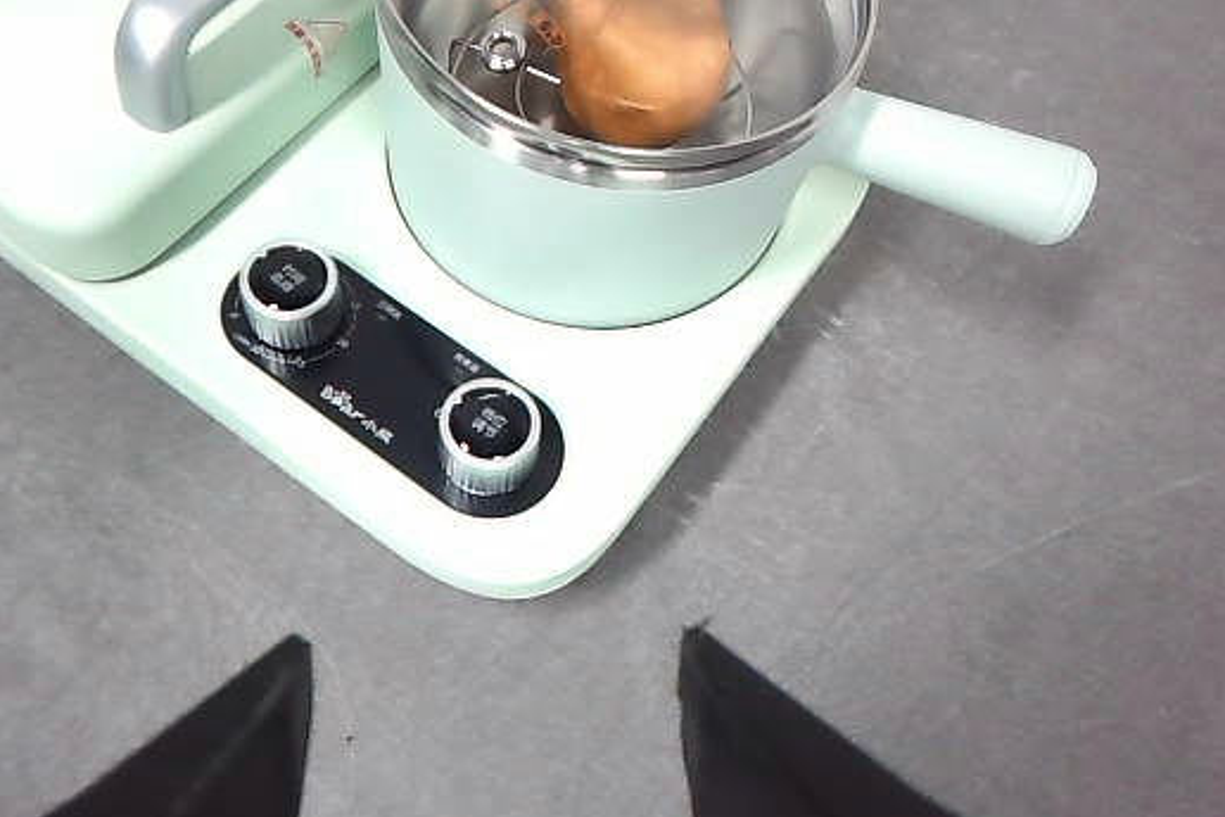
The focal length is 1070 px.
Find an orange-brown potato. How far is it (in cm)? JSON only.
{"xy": [644, 58], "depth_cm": 33.5}
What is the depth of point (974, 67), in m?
0.52
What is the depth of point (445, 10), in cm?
36.8
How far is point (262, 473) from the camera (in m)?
0.41
